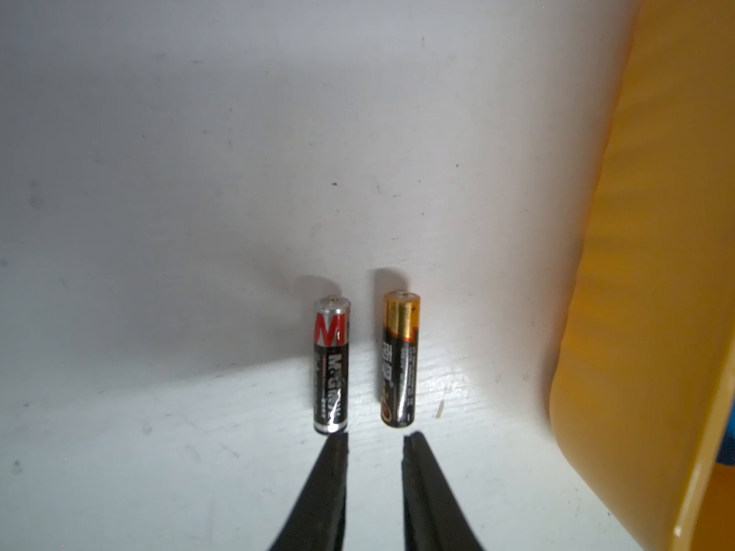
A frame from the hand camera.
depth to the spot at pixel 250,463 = 12.8cm
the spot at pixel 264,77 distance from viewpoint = 10.3cm
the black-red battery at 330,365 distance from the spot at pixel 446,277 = 5.5cm
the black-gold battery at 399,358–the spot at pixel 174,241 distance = 8.9cm
